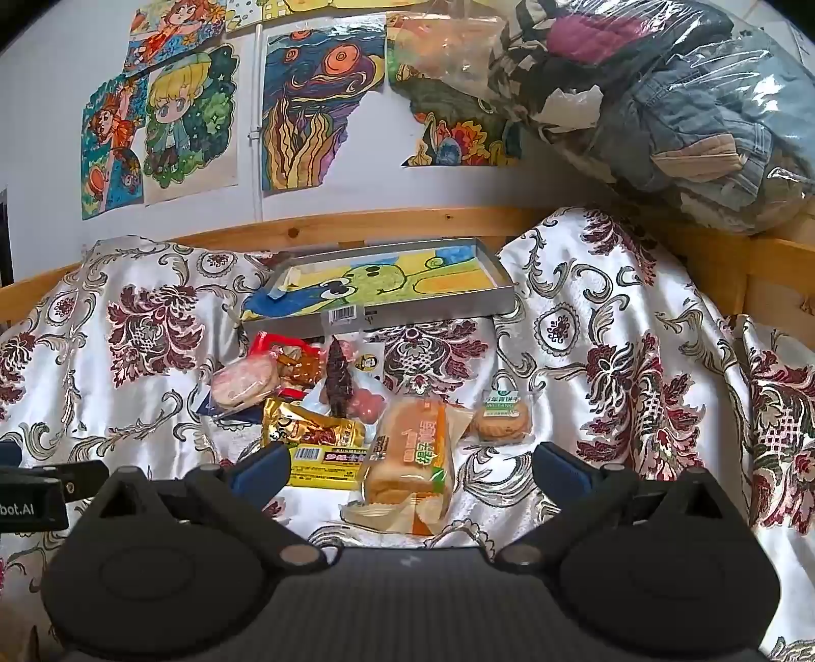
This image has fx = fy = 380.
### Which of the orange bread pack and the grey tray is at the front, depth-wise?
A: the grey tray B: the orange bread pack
B

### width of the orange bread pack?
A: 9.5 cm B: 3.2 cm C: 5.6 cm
C

